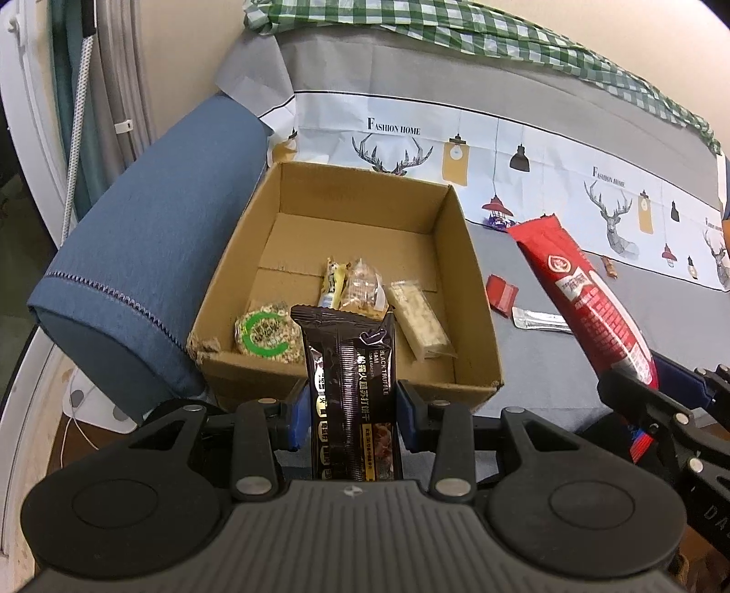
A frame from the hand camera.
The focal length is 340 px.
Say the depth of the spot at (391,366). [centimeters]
Around 14.1 cm

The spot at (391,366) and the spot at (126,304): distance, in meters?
Around 0.256 m

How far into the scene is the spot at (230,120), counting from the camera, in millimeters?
Around 527 mm

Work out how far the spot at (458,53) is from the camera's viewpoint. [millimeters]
Around 582 mm

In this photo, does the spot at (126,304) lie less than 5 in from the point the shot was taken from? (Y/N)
N

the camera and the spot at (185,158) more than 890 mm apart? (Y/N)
N

